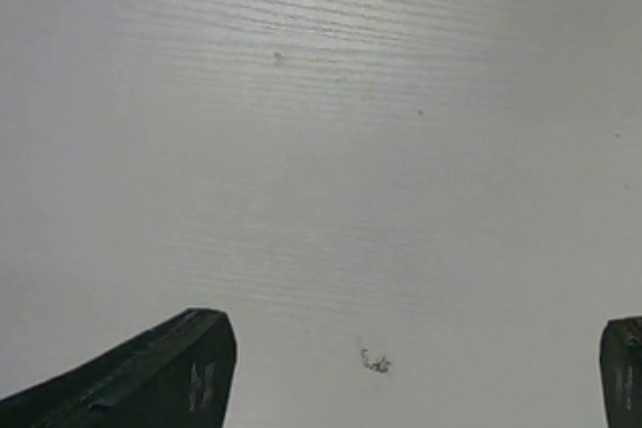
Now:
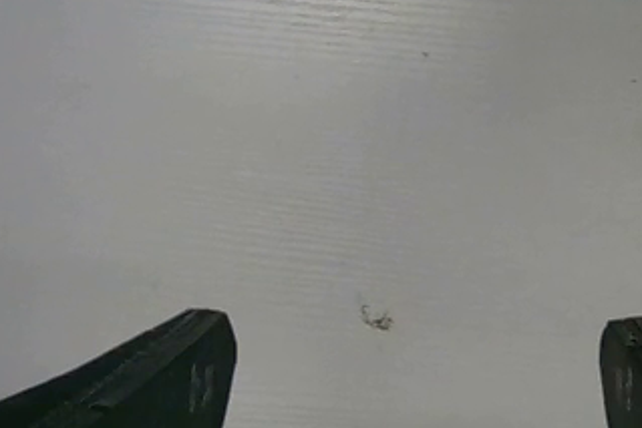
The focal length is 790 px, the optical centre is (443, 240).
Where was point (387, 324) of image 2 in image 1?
[385, 367]
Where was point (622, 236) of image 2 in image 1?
[609, 281]
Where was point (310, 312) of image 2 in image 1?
[313, 356]
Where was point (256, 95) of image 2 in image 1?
[262, 152]
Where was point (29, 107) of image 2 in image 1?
[50, 165]
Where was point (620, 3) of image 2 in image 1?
[604, 63]
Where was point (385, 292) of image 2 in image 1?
[384, 336]
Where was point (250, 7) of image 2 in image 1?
[257, 70]
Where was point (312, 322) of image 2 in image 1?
[315, 365]
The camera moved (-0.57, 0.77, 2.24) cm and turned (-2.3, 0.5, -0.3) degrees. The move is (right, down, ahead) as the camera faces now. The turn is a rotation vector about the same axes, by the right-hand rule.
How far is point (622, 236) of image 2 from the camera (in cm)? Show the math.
Match in image 1: (609, 281)
Lens distortion: small
With the camera's turn undone = (609, 281) rotated by (2.3, -0.5, 0.3) degrees = (601, 250)
Shift in x = 601 - 622 = -21 px
Pixels from centre = 601 - 443 = 158 px
Depth = (focal length * move right - pixels from centre * move ahead) / shift = (790 * (-0.57) - 158 * 2.24) / (-21) = (-450.3 - 353.92) / (-21) = -804.22 / (-21) = 38.3 cm
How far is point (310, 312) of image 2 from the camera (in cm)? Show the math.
Match in image 1: (313, 356)
Lens distortion: small
With the camera's turn undone = (313, 356) rotated by (2.3, -0.5, 0.3) degrees = (306, 323)
Shift in y = 323 - 312 = 11 px
Pixels from centre = 323 - 240 = 83 px
Depth = (focal length * move down - pixels from centre * move ahead) / shift = (790 * 0.77 - 83 * 2.24) / 11 = (608.3 - 185.92) / 11 = 422.38 / 11 = 38.4 cm
